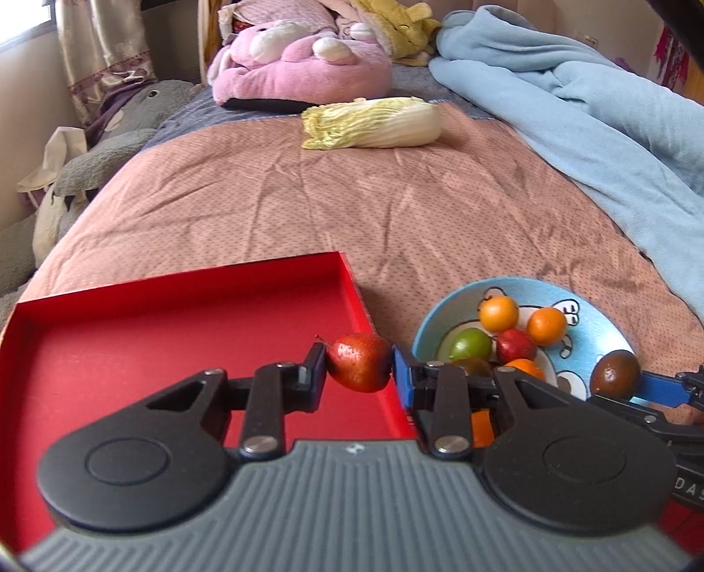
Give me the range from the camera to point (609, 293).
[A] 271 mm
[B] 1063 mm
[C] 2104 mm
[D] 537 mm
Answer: [A]
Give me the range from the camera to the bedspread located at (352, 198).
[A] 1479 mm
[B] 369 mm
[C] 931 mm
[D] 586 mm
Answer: [B]
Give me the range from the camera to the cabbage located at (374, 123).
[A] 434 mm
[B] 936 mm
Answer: [A]
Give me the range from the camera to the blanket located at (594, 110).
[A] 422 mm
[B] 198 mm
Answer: [A]
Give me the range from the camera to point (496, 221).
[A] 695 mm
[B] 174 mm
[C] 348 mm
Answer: [C]
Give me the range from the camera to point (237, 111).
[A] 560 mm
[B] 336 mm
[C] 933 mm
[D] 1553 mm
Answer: [A]
